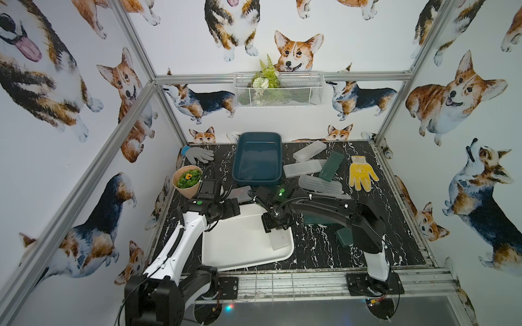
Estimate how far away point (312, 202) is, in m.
0.555
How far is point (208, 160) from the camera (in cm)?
114.5
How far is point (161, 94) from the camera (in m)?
0.982
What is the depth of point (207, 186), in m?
0.658
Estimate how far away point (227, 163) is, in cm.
114.6
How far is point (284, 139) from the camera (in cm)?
127.9
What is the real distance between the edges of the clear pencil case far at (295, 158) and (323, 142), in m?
0.222
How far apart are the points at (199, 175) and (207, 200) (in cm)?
35.0
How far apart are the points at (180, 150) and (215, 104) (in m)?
0.375
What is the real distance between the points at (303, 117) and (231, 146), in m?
0.458
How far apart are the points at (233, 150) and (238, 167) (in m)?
0.147
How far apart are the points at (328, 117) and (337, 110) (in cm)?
6.0
